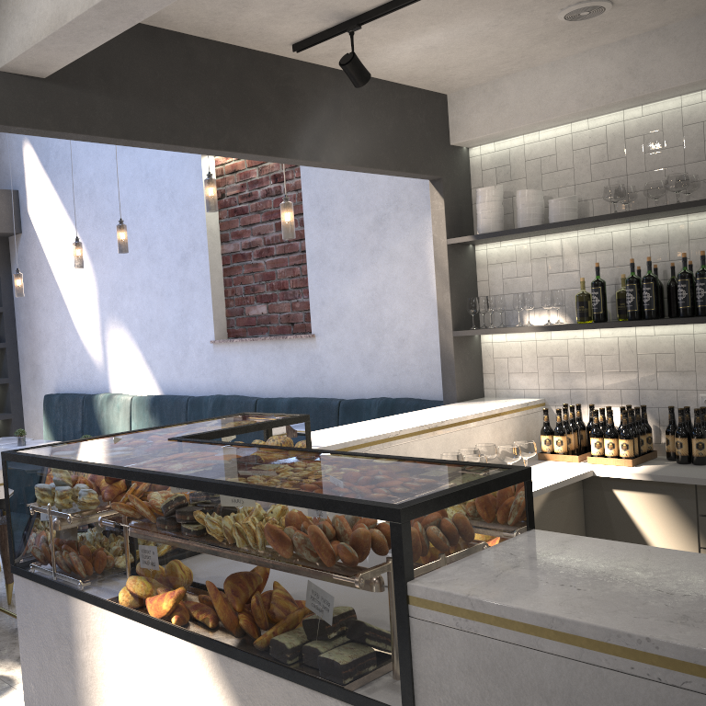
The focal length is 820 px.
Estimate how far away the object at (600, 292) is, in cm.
435.5
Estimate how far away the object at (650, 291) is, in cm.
415.5
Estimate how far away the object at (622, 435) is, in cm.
429.7
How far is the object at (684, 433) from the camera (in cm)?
408.0
